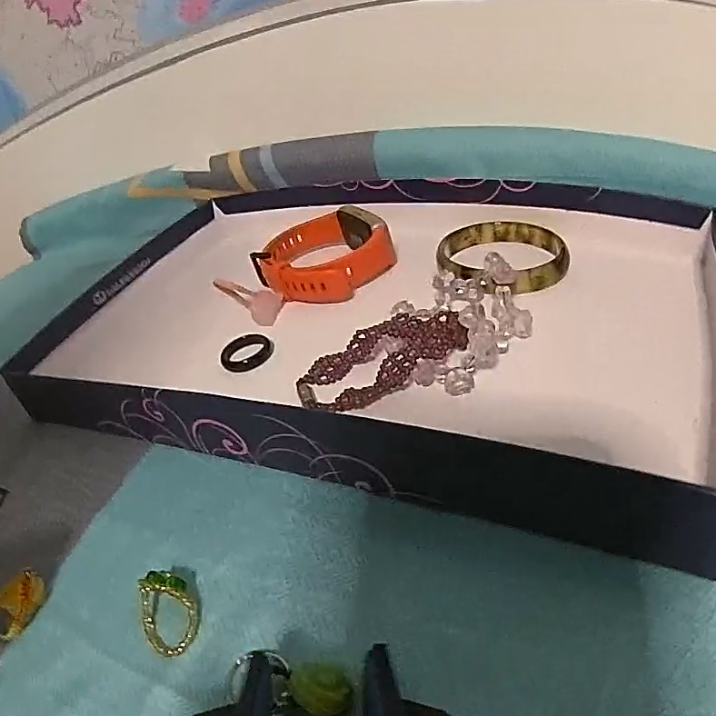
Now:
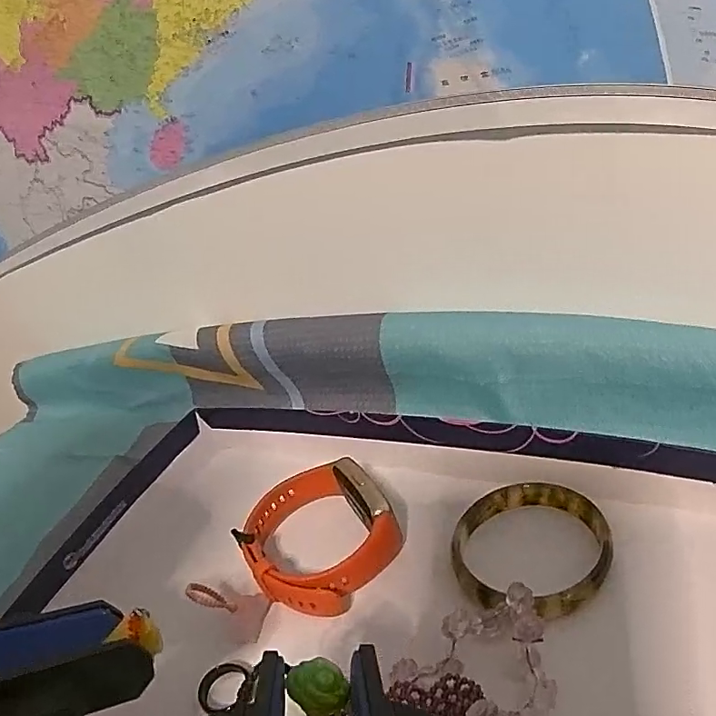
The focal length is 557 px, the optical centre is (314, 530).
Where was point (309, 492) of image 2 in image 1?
[314, 241]
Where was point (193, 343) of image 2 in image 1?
[206, 167]
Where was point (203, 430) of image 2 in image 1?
[218, 214]
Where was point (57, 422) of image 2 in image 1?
[63, 256]
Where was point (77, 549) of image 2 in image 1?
[106, 289]
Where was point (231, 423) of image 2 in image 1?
[242, 208]
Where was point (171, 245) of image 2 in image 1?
[190, 87]
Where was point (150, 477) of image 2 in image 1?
[171, 245]
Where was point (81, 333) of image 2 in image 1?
[93, 179]
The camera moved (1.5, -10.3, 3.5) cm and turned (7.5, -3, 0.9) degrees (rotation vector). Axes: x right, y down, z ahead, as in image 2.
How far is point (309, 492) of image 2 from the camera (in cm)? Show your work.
Match in image 1: (314, 241)
Lens distortion: too large to triangulate
Depth by eye ~ 25.4 cm
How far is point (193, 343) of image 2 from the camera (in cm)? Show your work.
Match in image 1: (206, 167)
Lens distortion: too large to triangulate
Depth by eye ~ 36.7 cm
